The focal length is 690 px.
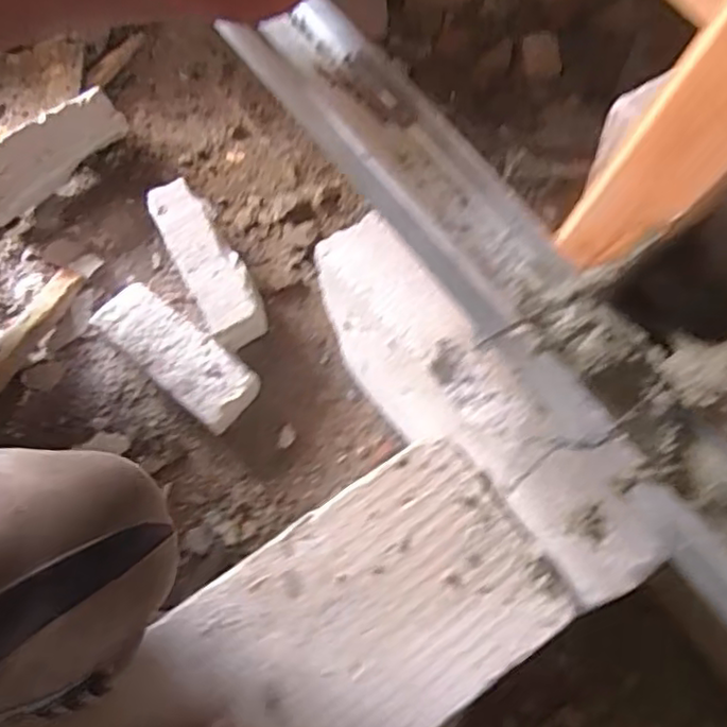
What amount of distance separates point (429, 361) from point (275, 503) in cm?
26.1

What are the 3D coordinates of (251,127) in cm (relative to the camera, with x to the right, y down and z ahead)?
(-14.1, -29.4, 85.8)

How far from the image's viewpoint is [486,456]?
60.7cm

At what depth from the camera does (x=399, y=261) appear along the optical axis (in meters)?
0.618

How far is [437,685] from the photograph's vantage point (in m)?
0.554

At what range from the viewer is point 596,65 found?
35.93 inches

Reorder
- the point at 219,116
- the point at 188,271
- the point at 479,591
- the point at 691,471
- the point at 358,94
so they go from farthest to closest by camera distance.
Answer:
the point at 219,116 > the point at 188,271 > the point at 479,591 > the point at 358,94 > the point at 691,471

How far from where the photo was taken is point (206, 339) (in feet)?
2.427

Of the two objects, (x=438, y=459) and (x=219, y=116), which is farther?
(x=219, y=116)

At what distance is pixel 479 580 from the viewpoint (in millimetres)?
583

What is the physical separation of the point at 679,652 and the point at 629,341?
37.6 cm

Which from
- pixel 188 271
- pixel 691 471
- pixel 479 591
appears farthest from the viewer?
pixel 188 271

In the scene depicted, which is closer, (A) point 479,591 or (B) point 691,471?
(B) point 691,471

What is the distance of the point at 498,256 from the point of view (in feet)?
1.612

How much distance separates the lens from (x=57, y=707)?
415 millimetres

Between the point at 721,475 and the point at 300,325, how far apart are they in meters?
0.466

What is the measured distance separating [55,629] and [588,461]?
378mm

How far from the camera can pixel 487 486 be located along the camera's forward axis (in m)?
0.608

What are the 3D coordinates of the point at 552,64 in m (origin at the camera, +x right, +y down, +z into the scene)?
(0.252, -0.401, 0.947)

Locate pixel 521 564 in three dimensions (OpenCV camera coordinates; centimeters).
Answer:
(13.2, 16.9, 58.8)

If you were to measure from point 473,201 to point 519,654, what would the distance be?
1.187 ft

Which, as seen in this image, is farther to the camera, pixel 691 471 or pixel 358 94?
pixel 358 94

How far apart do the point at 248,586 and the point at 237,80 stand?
2.082 feet
